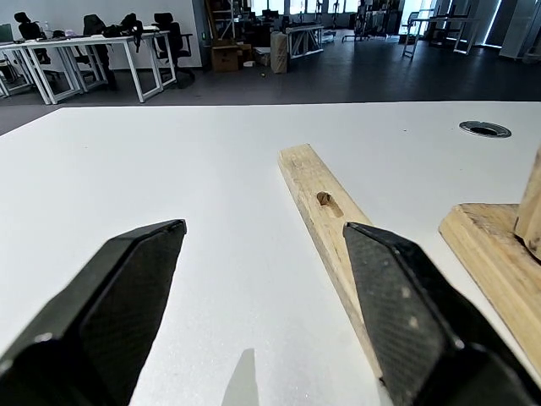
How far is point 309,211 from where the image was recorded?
7.36 inches

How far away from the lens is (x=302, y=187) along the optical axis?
8.28 inches

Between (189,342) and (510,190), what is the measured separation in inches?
11.32

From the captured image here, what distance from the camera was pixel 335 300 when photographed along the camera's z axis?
149 millimetres

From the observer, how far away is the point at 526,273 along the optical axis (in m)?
0.13

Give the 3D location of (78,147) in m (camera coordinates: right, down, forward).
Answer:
(-0.251, -0.091, 0.333)

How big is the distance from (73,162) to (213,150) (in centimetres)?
16.1

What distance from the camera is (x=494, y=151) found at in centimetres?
29.1

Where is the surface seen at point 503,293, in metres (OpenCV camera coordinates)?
(0.121, 0.040, 0.134)

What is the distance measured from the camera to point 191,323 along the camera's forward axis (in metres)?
0.14

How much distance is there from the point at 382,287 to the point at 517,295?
0.11 meters

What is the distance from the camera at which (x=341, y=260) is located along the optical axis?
147 mm

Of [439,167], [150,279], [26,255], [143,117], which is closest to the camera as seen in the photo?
[150,279]

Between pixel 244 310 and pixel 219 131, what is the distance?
0.28 metres

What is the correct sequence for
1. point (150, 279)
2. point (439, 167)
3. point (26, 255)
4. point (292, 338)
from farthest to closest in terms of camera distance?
point (439, 167)
point (26, 255)
point (292, 338)
point (150, 279)

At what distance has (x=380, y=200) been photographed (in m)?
0.22

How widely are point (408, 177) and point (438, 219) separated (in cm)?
6.6

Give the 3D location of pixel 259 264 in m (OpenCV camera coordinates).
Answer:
(-0.009, 0.032, 0.171)

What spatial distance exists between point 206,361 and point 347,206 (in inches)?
5.21

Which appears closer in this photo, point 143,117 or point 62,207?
point 62,207

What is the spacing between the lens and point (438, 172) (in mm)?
257

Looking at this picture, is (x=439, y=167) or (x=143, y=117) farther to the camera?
(x=143, y=117)

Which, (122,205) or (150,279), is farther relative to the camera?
(122,205)
